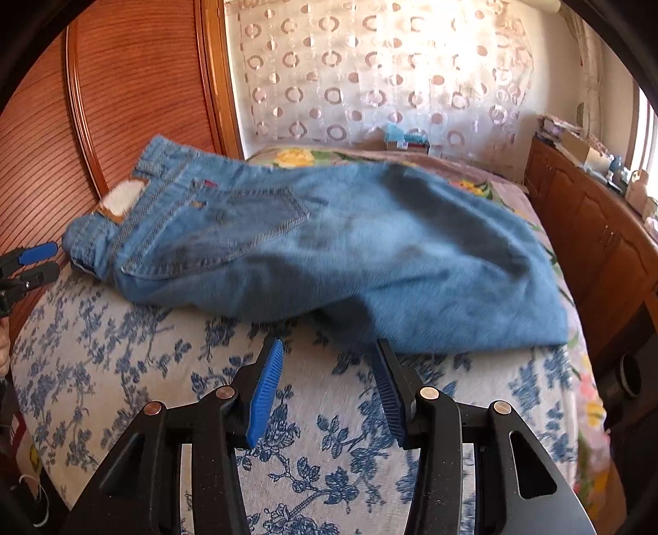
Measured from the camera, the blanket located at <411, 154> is 113 cm away.
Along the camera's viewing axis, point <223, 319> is 20 cm out.
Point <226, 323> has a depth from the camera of 20 cm.
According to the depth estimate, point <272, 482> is 11 cm from the camera.
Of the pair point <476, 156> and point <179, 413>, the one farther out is point <476, 156>.
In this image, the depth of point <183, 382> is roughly 16 cm.
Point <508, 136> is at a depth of 129 cm.
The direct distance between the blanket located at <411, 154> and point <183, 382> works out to 132 cm.
